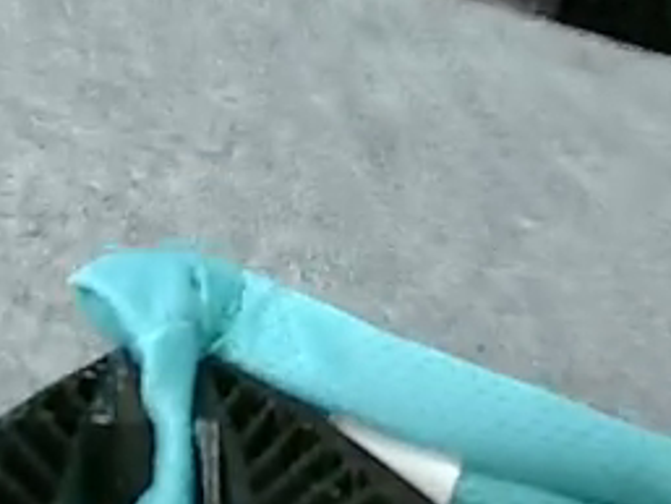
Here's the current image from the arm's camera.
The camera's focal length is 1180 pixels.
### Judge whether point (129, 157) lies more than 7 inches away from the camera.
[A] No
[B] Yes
[B] Yes

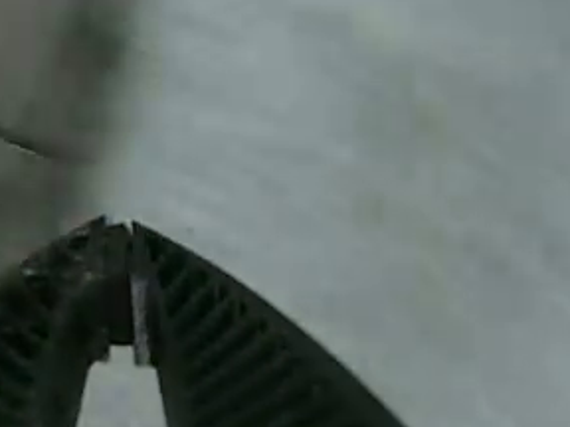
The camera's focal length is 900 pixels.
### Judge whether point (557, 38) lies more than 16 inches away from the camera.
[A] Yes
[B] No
[B] No

